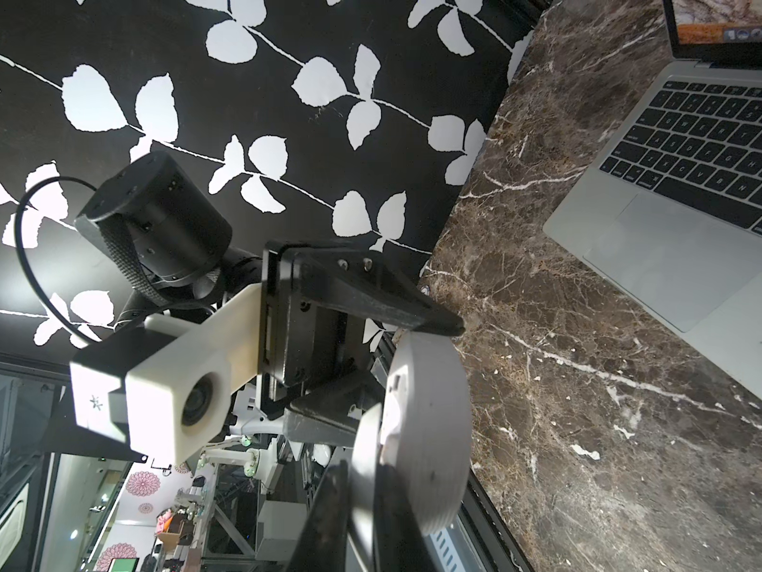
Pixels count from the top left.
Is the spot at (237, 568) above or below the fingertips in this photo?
Below.
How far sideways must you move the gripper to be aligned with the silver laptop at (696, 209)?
Right by 32.6 centimetres.
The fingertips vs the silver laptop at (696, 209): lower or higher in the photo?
Lower.
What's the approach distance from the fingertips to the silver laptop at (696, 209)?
25.1 centimetres.
